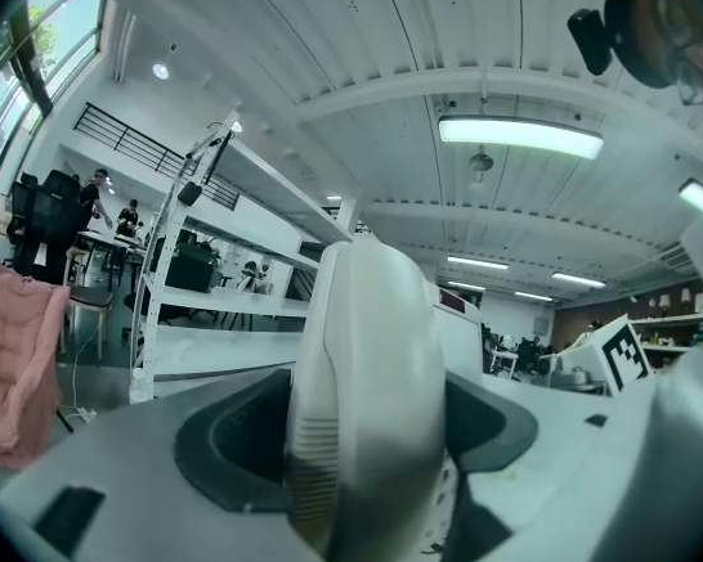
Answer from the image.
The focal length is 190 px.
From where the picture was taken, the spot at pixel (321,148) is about 6.5 feet away.
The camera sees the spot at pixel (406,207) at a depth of 9.5 feet.
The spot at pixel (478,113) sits 3.6 feet from the camera.
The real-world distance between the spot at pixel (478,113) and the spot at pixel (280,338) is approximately 9.3 feet.
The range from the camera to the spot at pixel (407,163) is 6.7 feet.
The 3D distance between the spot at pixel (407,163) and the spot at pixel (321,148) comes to 3.4 feet.
